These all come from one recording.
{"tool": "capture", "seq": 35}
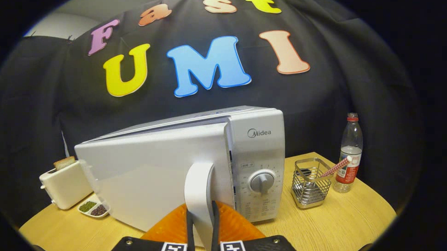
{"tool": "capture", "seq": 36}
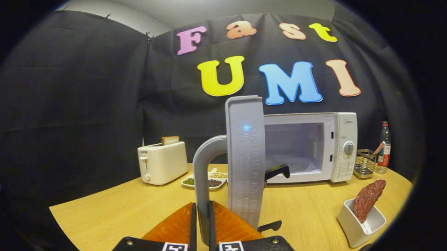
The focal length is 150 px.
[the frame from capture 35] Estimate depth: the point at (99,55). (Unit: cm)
55.0

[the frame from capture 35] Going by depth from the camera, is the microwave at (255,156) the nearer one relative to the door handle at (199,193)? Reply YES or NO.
NO

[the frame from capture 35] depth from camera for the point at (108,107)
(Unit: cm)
56.0

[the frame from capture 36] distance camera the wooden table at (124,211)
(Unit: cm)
24.6

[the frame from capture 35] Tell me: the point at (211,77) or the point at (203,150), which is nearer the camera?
point at (203,150)

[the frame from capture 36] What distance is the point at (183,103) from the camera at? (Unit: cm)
86.1

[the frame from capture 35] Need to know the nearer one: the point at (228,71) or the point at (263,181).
point at (263,181)

